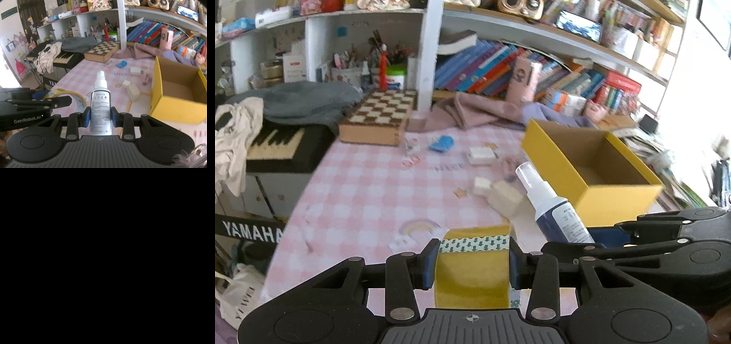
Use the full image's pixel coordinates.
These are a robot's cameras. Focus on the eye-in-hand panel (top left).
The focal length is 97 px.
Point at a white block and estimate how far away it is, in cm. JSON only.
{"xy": [135, 71], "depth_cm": 42.5}
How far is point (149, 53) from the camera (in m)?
0.515
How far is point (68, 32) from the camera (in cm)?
96.0
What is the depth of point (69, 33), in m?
0.975
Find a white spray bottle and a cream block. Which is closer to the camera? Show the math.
White spray bottle: at (100, 103), depth ≈ 12.7 cm
Cream block: at (134, 92), depth ≈ 31.9 cm
Comparison: 12.7 < 31.9
Answer: white spray bottle
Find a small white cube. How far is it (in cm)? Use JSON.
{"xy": [126, 83], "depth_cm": 37.2}
